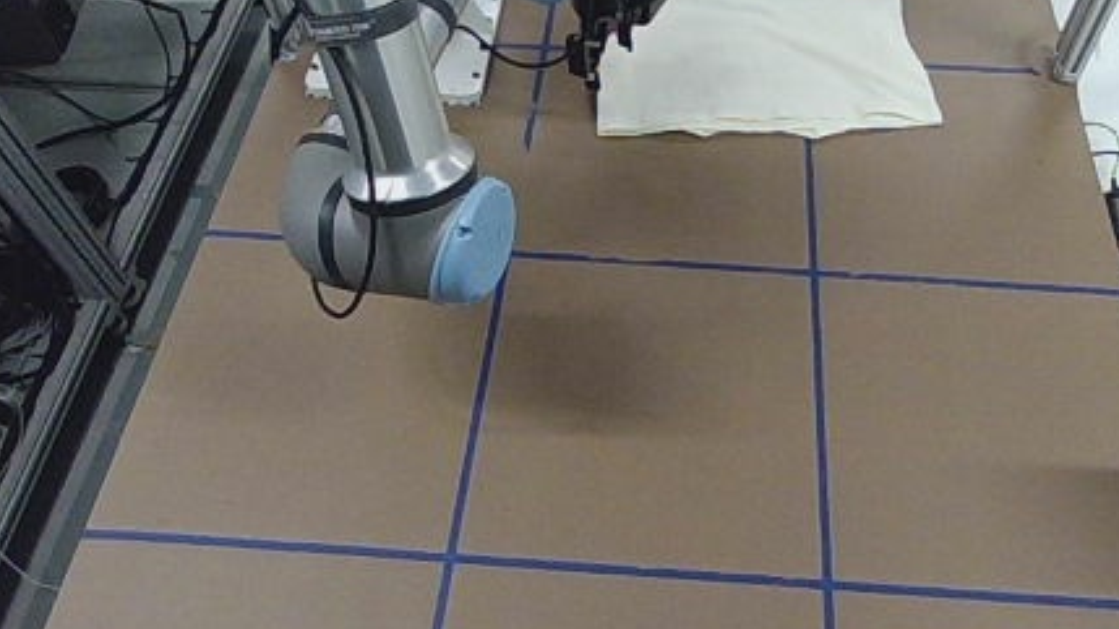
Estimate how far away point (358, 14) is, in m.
0.723
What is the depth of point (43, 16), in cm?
247.0
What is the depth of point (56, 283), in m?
2.041
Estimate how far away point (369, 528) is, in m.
1.040
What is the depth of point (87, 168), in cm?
227.3
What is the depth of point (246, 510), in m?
1.053
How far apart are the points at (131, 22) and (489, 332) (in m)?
2.003
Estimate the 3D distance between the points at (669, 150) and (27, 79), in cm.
196.7
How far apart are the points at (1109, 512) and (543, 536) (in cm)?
61.7
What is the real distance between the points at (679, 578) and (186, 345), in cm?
65.3
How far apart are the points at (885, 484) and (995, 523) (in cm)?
12.1
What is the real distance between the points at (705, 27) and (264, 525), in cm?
94.8
